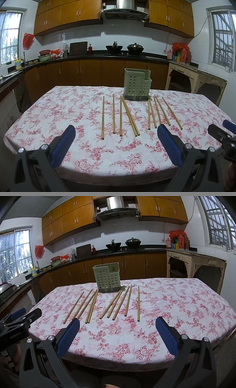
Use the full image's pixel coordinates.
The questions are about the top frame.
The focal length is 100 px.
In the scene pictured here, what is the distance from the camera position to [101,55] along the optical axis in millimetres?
1628

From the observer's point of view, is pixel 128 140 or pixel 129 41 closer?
pixel 128 140

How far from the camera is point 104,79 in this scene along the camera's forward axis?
1642mm

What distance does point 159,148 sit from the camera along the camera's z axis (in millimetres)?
233

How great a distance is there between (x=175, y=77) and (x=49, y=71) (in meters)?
2.385

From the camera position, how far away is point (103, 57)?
1475 millimetres

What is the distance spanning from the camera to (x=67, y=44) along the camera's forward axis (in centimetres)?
181.4

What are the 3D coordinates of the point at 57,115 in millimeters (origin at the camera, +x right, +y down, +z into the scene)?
(-242, 77, 332)

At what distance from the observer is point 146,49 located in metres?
1.927

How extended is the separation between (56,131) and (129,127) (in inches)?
9.61

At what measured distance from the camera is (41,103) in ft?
1.292

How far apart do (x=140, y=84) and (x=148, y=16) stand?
174.1 cm

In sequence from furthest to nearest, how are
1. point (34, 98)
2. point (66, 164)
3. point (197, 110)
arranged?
point (34, 98) > point (197, 110) > point (66, 164)

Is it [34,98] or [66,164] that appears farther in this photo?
[34,98]

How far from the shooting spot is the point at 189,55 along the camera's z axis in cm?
160.8

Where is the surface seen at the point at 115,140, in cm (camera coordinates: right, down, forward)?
(-0.8, 12.6, 26.2)

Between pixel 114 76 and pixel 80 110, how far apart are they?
1.302 metres
